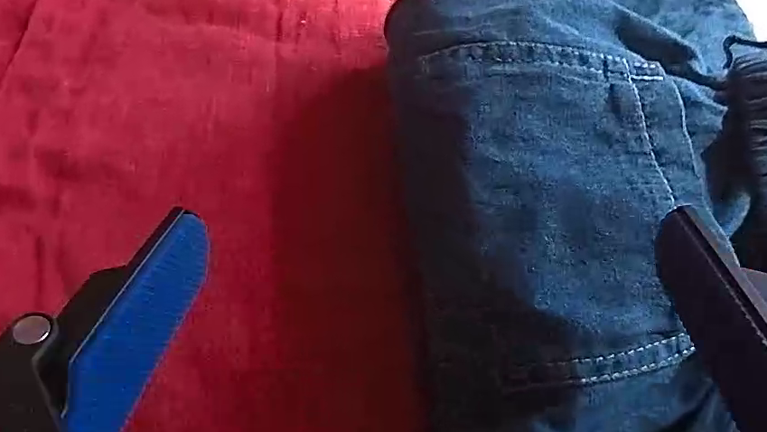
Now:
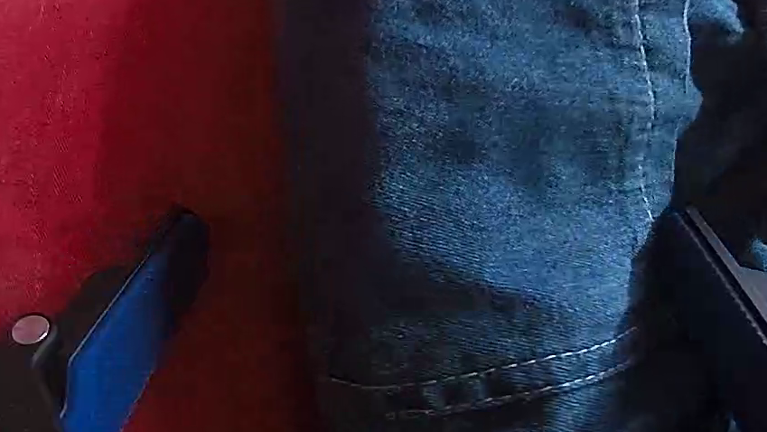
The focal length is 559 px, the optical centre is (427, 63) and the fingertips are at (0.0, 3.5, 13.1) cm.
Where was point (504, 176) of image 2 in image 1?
[558, 237]
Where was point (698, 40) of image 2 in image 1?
[696, 138]
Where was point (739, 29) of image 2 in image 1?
[721, 127]
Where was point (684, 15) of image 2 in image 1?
[682, 125]
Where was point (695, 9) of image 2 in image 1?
[689, 120]
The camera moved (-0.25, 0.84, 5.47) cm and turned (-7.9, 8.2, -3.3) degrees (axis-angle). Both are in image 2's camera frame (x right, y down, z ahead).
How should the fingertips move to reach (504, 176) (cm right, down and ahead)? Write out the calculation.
Match in image 1: (558, 237)
Lens distortion: too large to triangulate
Depth ≈ 8.4 cm
Right of the camera = (x - centre x) · depth / focal length = (504 - 427) · 8.4 / 559 = 1.2 cm
Down from the camera = (y - centre y) · depth / focal length = (176 - 63) · 8.4 / 559 = 1.7 cm
Offset = (right, down, depth) - fingertips = (1.2, 1.7, 8.4) - (0.0, 3.5, 13.1) = (1.2, -1.8, -4.7) cm
Between the fingers? no
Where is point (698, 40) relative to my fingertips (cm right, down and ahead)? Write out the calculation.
Match in image 1: (696, 138)
Lens distortion: large, but it mostly cancels out here
Without the rotation = (696, 138) rotated by (7.9, -8.2, 3.3) degrees = (599, 71)
Parallax in x = 599 - 698 = -99 px
Pixels from centre = 599 - 427 = 172 px
Depth = (focal length · move right - pixels from centre · move ahead) / parallax = (559 · (-0.25) - 172 · 5.47) / (-99) = (-139.75 - 940.84) / (-99) = -1080.59 / (-99) = 10.9 cm
Right of the camera ≈ 5.8 cm
Down from the camera ≈ -0.5 cm
Offset = (right, down, depth) - fingertips = (5.8, -0.5, 10.9) - (0.0, 3.5, 13.1) = (5.8, -4.0, -2.2) cm
Between the fingers? no
